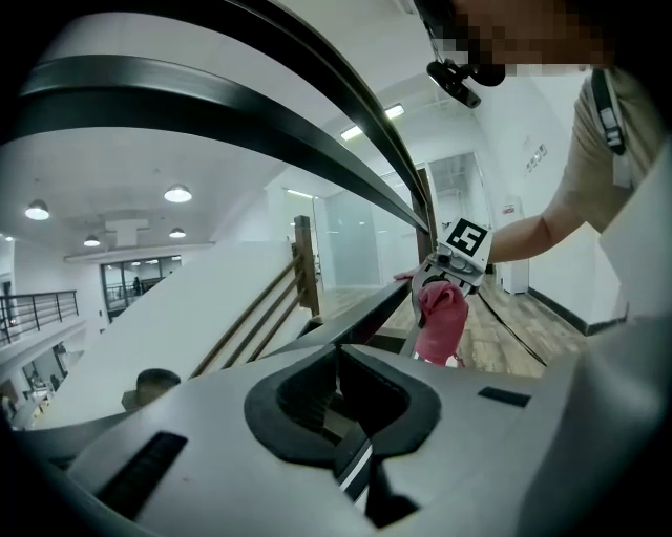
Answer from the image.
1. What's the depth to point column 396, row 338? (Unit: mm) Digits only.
1246
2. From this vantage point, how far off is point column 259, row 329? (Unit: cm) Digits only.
157.3
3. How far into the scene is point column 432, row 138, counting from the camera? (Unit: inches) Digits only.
93.2
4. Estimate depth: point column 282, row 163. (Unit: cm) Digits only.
205.8
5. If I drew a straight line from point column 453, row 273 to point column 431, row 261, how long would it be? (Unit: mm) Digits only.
44
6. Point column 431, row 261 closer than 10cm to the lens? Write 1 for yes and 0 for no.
0
